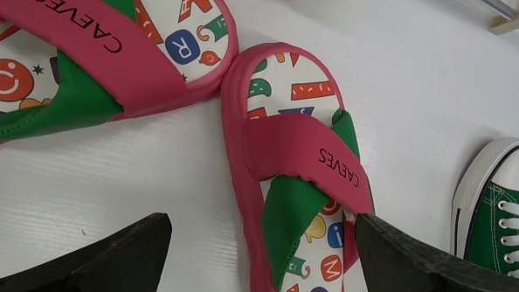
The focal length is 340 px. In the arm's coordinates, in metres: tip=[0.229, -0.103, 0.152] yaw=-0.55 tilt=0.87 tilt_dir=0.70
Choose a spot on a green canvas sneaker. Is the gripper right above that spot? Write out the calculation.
Green canvas sneaker: at (494, 198)
Going straight down, the gripper lands at: (208, 189)
Error right in the image ≈ 0.286 m
Error up in the image ≈ -0.018 m
Image right, in the arm's axes = (cos(yaw), sin(yaw)) = (cos(-0.55), sin(-0.55)) = (0.853, -0.523)
Image up, in the arm's axes = (-sin(yaw), cos(yaw)) = (0.523, 0.853)
Move = error right × image right + error up × image up = 0.286 × (0.853, -0.523) + (-0.018) × (0.523, 0.853) = (0.235, -0.165) m
Goal = tip + move = (0.229, -0.103) + (0.235, -0.165) = (0.464, -0.268) m
Distance to move = √(0.235² + (-0.165)²) = 0.287 m
Lined up (within 0.02 m)? 0.287 ≥ 0.02, so no
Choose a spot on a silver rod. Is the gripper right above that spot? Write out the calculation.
Silver rod: at (494, 6)
Going straight down, the gripper lands at: (208, 189)
Error right in the image ≈ 0.282 m
Error up in the image ≈ 0.174 m
Image right, in the arm's axes = (cos(yaw), sin(yaw)) = (cos(-0.55), sin(-0.55)) = (0.853, -0.523)
Image up, in the arm's axes = (-sin(yaw), cos(yaw)) = (0.523, 0.853)
Move = error right × image right + error up × image up = 0.282 × (0.853, -0.523) + 0.174 × (0.523, 0.853) = (0.332, 0.001) m
Goal = tip + move = (0.229, -0.103) + (0.332, 0.001) = (0.561, -0.102) m
Distance to move = √(0.332² + 0.001²) = 0.332 m
Lined up (within 0.02 m)? 0.332 ≥ 0.02, so no
